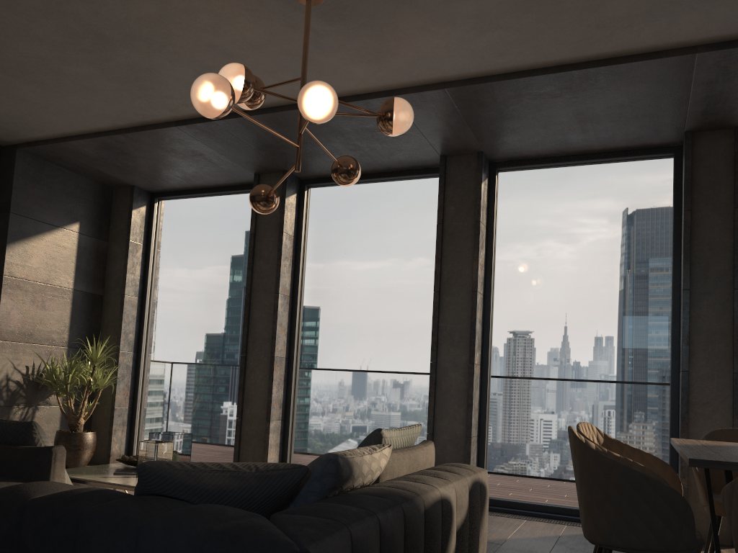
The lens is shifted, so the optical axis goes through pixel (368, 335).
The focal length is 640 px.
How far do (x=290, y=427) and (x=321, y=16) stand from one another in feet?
12.2

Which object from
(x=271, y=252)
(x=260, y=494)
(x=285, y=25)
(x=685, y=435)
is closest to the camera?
(x=260, y=494)

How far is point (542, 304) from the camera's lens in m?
5.36

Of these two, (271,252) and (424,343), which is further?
(271,252)

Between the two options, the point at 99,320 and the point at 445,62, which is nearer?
the point at 445,62

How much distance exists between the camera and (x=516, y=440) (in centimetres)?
533

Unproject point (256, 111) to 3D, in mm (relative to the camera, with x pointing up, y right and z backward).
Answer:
(1730, -867, -4922)

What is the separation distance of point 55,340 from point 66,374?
2.05 ft

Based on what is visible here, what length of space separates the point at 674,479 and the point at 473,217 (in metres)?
2.84

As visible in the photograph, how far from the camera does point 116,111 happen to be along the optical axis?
5127 mm

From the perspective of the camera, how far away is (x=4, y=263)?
5875 mm

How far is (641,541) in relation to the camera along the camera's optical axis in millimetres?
2363

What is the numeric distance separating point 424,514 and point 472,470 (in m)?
0.85

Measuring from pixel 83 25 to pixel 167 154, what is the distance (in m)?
2.02

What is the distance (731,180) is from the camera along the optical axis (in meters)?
4.66

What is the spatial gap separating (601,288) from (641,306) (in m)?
0.34

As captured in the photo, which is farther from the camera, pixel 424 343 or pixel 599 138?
pixel 424 343

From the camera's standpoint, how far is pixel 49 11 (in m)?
3.75

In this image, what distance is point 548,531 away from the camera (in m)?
4.58

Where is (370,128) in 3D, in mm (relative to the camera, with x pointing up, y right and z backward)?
(1639, 14, -5053)

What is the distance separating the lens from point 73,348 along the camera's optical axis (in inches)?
260

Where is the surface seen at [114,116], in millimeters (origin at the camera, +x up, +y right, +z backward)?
(1791, -2081, -5212)

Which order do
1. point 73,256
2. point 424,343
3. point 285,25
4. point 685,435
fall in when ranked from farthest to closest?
point 73,256
point 424,343
point 685,435
point 285,25
